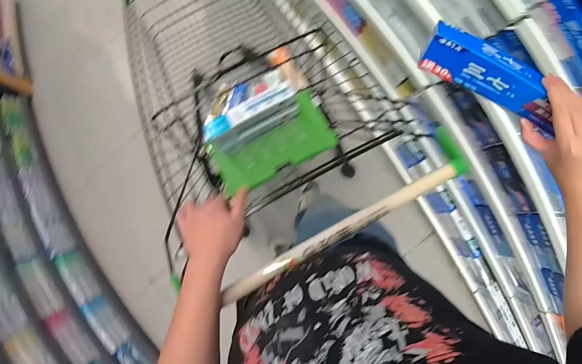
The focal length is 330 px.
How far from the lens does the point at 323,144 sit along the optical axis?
72.1cm

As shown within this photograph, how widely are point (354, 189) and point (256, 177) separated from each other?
0.68 m

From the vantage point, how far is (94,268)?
124.7 centimetres

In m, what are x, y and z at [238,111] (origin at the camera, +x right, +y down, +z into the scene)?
(-0.106, -0.137, 0.619)

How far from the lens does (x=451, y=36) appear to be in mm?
303

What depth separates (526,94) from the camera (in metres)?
0.30

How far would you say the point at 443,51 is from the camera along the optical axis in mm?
317

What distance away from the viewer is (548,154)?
0.996 ft

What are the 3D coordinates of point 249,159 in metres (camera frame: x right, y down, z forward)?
(-0.091, -0.050, 0.707)

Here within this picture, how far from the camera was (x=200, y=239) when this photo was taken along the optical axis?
18.09 inches

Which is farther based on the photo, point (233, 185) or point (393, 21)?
point (393, 21)

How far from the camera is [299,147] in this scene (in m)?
0.71

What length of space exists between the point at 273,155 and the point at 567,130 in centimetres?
56.1

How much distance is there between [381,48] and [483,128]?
0.42 m

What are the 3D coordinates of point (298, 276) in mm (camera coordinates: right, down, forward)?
(8, 115, 384)

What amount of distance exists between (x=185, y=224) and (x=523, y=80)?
516 millimetres

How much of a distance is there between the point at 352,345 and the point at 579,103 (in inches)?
15.14

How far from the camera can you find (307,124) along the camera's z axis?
2.393ft

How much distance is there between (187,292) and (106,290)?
113.8 centimetres
